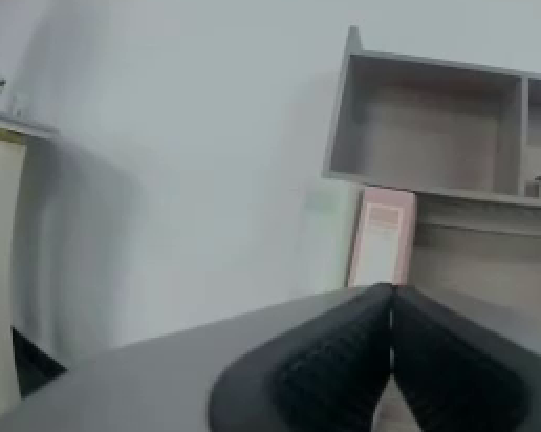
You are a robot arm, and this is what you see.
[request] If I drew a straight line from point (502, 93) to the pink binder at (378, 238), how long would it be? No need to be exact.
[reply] 393mm
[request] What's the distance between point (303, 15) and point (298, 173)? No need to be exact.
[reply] 371mm
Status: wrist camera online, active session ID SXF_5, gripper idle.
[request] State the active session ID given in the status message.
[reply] SXF_5
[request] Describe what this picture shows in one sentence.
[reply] A dark two-fingered gripper points toward a grey surface where a pink and white box-like object stands upright beneath a shelf unit, against a pale wall.
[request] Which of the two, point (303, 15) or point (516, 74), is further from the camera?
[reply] Point (303, 15)
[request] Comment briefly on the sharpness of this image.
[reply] Soft and somewhat blurry
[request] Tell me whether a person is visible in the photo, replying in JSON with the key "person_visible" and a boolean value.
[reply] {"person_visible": false}
